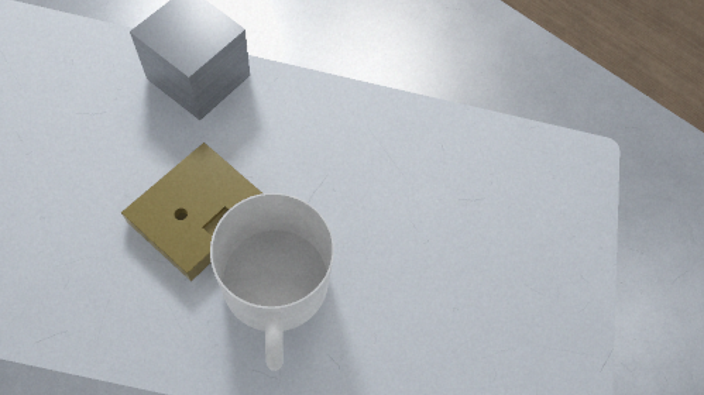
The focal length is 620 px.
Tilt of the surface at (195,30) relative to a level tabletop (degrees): 0
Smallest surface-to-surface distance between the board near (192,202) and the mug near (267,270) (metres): 0.005
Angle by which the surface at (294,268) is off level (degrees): 0
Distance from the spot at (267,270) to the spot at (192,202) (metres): 0.070
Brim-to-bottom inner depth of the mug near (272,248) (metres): 0.062
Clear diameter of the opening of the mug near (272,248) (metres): 0.072
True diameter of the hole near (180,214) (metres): 0.009
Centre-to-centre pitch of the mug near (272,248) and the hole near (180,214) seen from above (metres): 0.077
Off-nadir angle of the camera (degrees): 25
